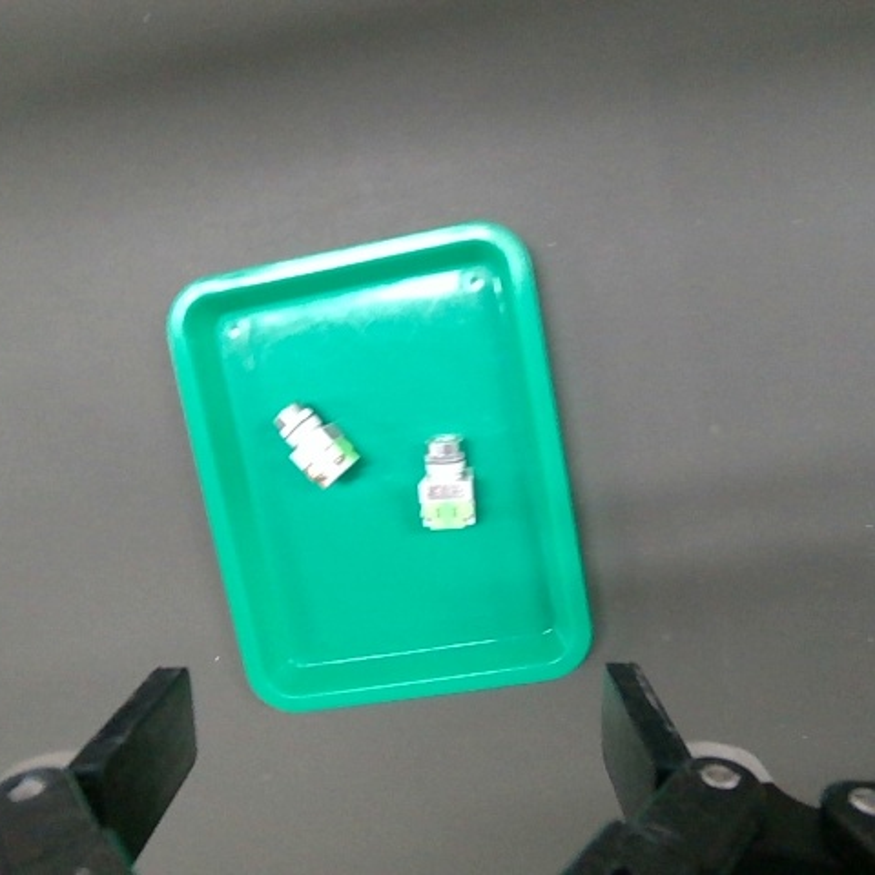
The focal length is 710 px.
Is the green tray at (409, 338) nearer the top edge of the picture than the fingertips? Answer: yes
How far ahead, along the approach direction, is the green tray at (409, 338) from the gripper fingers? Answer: 368mm
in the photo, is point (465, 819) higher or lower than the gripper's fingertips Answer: lower
